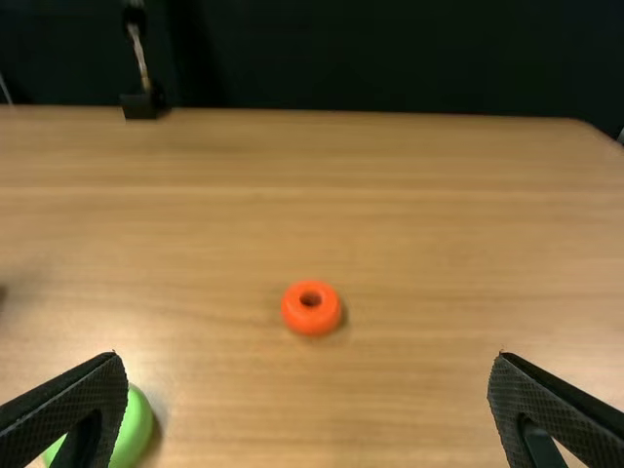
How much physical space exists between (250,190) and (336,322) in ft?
0.666

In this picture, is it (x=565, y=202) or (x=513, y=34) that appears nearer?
(x=565, y=202)

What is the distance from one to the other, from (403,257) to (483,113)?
1.658 feet

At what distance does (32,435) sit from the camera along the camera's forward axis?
6.5 cm

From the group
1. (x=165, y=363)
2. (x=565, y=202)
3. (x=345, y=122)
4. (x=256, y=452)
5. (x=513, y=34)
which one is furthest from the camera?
(x=513, y=34)

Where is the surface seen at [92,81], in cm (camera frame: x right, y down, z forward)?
(-40.2, -29.1, 70.5)

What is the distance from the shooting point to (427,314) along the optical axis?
29.2 centimetres

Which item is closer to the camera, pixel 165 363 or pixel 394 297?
pixel 165 363

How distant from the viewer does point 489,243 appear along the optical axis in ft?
1.185

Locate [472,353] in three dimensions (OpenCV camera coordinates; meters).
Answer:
(0.118, 0.083, 0.266)

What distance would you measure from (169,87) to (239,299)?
1.844ft

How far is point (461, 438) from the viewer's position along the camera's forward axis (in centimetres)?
22.1

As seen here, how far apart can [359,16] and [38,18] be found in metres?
0.548

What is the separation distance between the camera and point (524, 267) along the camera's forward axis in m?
0.336

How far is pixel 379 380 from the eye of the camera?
0.248m

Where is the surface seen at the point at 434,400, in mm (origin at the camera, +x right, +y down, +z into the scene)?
(82, 105, 239)

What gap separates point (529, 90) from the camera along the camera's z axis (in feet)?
2.216

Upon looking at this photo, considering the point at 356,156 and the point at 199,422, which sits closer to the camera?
the point at 199,422

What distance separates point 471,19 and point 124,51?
59.9cm

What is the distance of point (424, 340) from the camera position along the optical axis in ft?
0.898

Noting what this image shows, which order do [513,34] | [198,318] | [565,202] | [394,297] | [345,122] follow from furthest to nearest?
[513,34] > [345,122] > [565,202] > [394,297] > [198,318]

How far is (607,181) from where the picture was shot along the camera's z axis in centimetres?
45.9

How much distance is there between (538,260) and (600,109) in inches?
21.36
